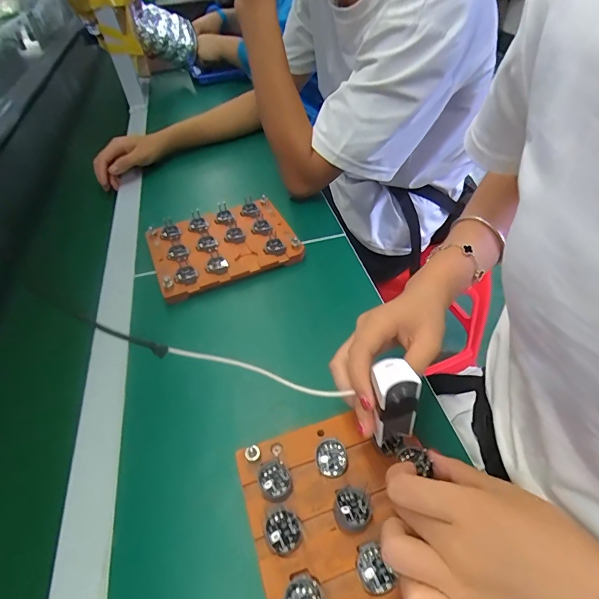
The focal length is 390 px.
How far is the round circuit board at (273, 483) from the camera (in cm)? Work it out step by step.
Edges: (275, 459), (275, 502)
Real size ≈ 3.4 cm
Size in pixels = 502 − 459 = 43 px
Depth = focal length × real size ÷ size in pixels = 390 × 3.4 ÷ 43 = 30.8 cm
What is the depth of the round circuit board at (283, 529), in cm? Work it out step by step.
Edges: (283, 507), (283, 556)
Real size ≈ 3.6 cm
Size in pixels = 556 − 507 = 49 px
Depth = focal length × real size ÷ size in pixels = 390 × 3.6 ÷ 49 = 28.7 cm
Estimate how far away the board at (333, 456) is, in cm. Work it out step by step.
Edges: (331, 438), (331, 478)
Real size ≈ 3.3 cm
Size in pixels = 478 − 438 = 40 px
Depth = focal length × real size ÷ size in pixels = 390 × 3.3 ÷ 40 = 32.2 cm
